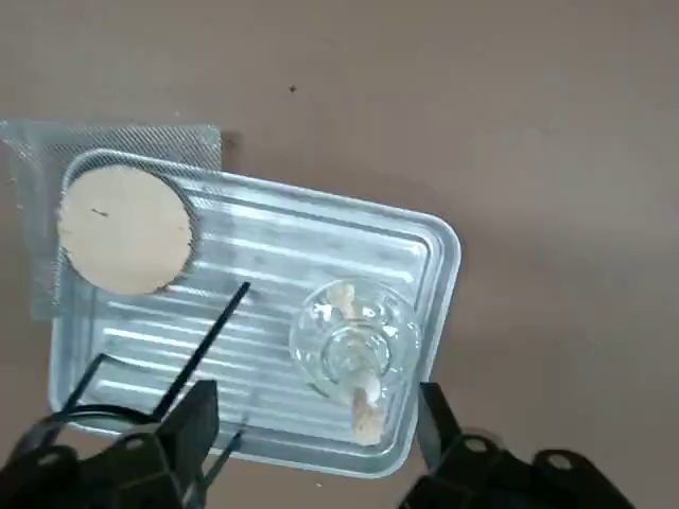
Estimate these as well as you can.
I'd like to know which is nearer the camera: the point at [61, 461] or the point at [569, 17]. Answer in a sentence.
It's the point at [61, 461].
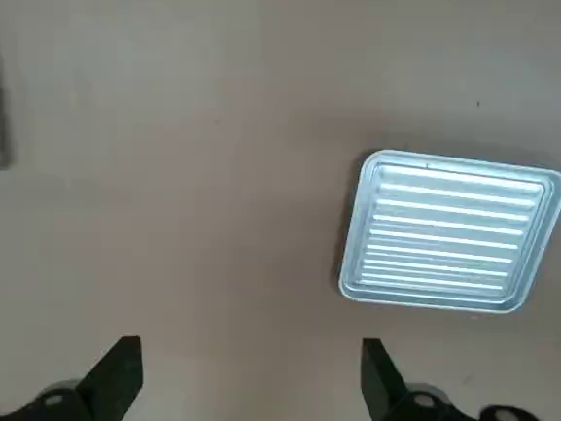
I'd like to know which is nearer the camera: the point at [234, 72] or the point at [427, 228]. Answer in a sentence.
It's the point at [234, 72].
